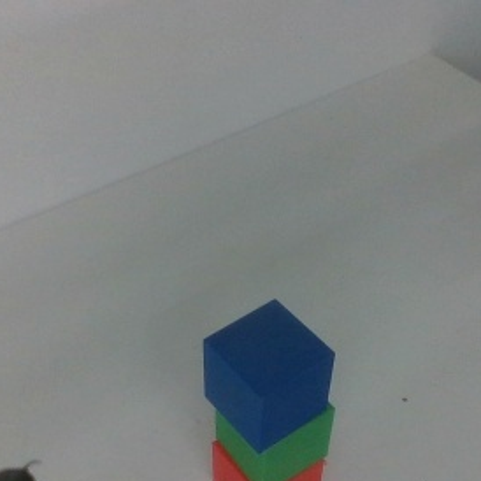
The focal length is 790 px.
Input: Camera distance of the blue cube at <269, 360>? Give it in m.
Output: Roughly 0.406 m.
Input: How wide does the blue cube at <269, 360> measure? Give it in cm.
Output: 6.7 cm wide.
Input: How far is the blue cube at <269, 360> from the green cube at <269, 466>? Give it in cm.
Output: roughly 7.3 cm
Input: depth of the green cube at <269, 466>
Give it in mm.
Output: Its depth is about 447 mm.
